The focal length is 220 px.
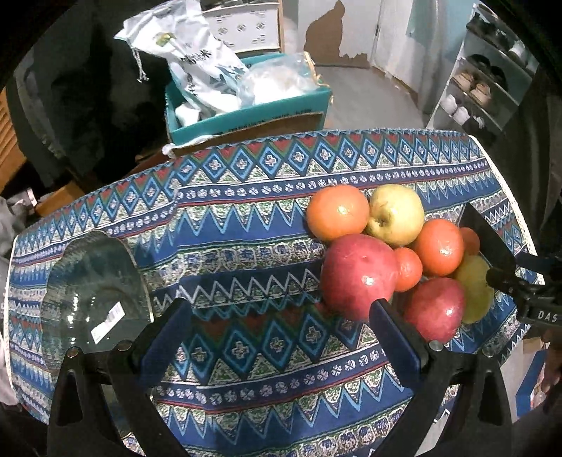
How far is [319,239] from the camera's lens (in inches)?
9.03

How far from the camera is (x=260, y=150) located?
26.0 centimetres

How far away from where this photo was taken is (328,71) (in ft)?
3.789

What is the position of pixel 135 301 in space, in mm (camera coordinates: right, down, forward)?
(-163, 73, 197)

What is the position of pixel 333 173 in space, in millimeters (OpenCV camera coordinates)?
(70, -83, 264)

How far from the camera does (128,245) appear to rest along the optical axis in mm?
232

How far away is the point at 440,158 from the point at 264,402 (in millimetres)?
432

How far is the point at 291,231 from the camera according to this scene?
0.230 meters

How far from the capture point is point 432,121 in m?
0.828

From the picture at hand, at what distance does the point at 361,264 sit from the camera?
0.149 meters

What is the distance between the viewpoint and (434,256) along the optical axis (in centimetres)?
18.5

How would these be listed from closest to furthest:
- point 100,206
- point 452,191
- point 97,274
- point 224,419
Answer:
point 224,419, point 97,274, point 100,206, point 452,191

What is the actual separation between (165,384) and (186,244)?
153mm

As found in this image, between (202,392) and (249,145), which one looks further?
(249,145)

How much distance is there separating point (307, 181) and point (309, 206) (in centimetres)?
6.7

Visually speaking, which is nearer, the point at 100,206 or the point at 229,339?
the point at 229,339

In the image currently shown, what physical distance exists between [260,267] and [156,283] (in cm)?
12.1

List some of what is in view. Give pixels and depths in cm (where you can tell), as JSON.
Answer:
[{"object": "patterned tablecloth", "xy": [246, 225], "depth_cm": 22.4}, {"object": "big red apple", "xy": [358, 274], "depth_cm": 14.7}, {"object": "clear glass bowl", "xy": [95, 292]}, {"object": "teal box", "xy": [246, 116], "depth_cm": 36.7}, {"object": "yellow apple", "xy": [397, 214], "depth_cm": 18.3}, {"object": "shoe rack", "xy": [492, 81]}]
